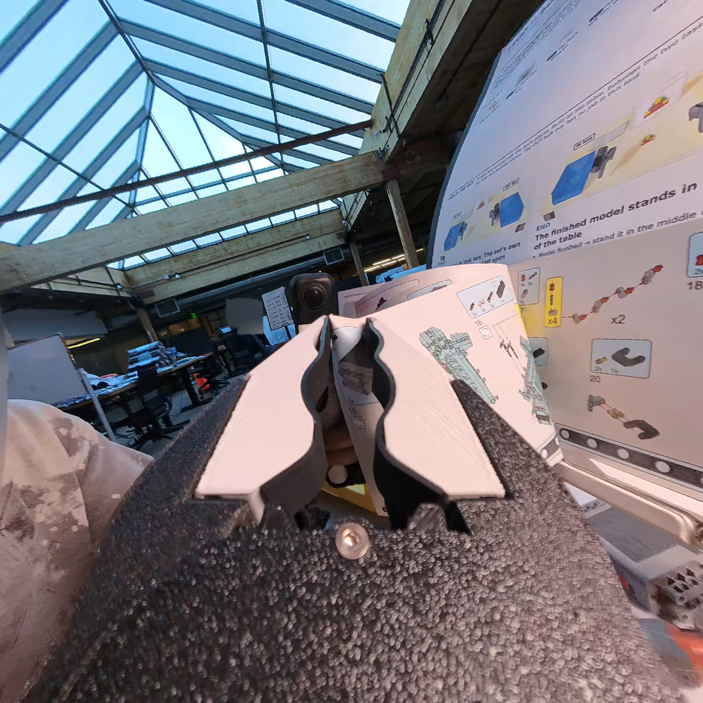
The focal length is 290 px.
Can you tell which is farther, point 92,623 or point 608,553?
point 608,553

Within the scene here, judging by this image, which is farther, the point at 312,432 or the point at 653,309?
the point at 653,309

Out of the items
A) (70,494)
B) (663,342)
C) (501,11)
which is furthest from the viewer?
(501,11)

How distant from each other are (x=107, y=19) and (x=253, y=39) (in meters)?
2.133

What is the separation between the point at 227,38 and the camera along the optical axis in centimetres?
455.8

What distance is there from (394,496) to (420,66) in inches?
202.16

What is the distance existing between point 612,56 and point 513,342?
0.201 metres

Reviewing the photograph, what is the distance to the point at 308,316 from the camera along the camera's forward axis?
0.995ft

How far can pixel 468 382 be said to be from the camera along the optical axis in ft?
0.492

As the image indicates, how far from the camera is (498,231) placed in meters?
0.258

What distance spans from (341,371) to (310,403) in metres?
0.057

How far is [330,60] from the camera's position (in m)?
4.587

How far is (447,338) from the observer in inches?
6.04

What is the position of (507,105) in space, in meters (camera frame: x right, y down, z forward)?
(0.155, -0.245, 0.293)

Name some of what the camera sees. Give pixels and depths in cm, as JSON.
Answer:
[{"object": "large printed instruction sheet", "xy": [589, 190], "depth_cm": 18.5}]

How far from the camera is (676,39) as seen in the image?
0.509ft

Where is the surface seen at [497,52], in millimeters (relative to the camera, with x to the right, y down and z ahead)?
(1859, -3823, 3767)

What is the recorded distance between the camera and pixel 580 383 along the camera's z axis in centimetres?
17.4
